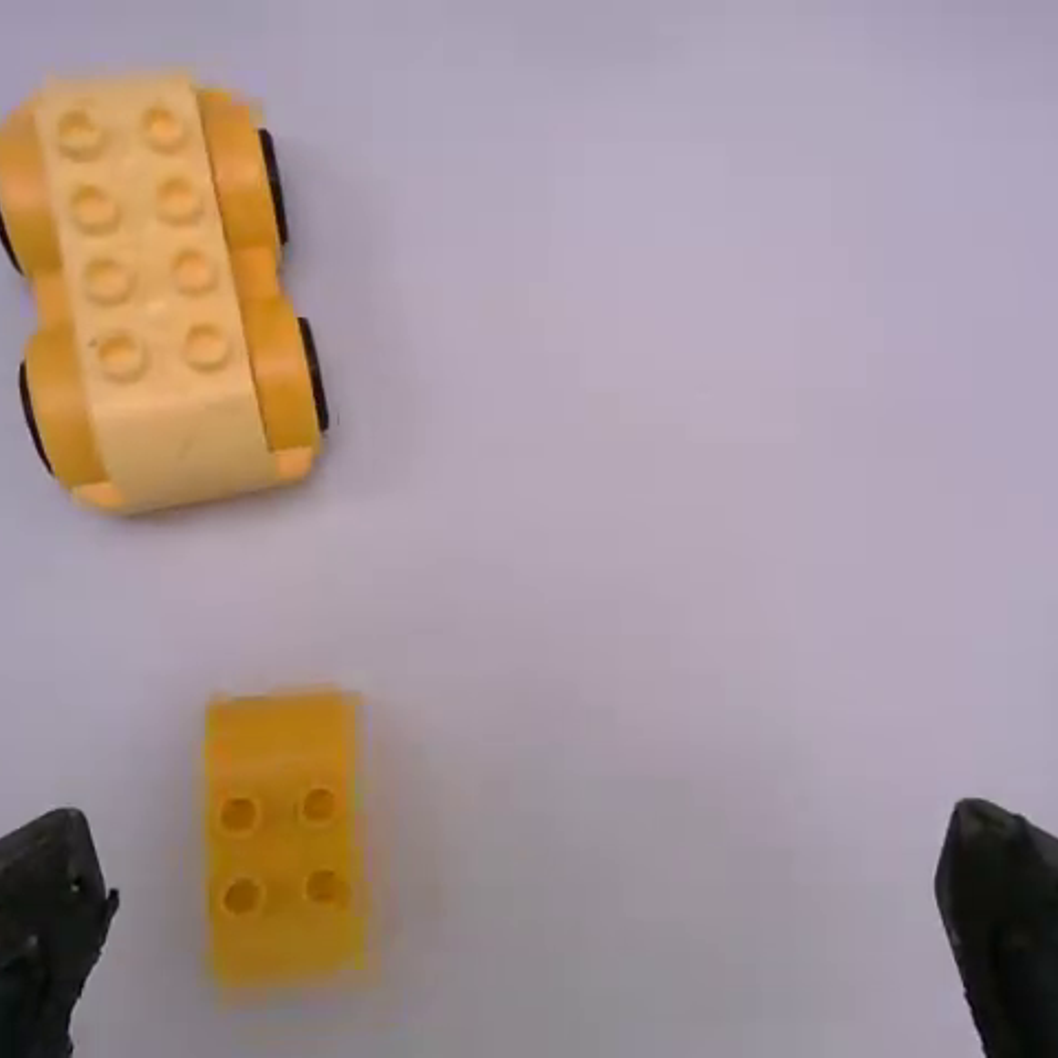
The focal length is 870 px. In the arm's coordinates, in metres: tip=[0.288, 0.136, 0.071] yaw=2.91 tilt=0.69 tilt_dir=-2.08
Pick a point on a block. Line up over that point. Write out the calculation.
Block: pixel (285, 836)
Where the gripper would land: (416, 786)
Gap right in the picture ≈ -0.028 m
Gap up in the picture ≈ -0.008 m
Picture right, in the arm's axes = (cos(yaw), sin(yaw)) = (cos(2.91), sin(2.91)) = (-0.973, 0.230)
Picture up, in the arm's axes = (-sin(yaw), cos(yaw)) = (-0.230, -0.973)
Move = gap right · picture right + gap up · picture up = -0.028 · (-0.973, 0.230) + (-0.008) · (-0.230, -0.973) = (0.029, 0.001) m
New position = tip + move = (0.288, 0.136) + (0.029, 0.001) = (0.317, 0.137) m
Distance to move = √(0.029² + 0.001²) = 0.029 m
Lined up before the move (within 0.02 m)? 0.029 ≥ 0.02, so no
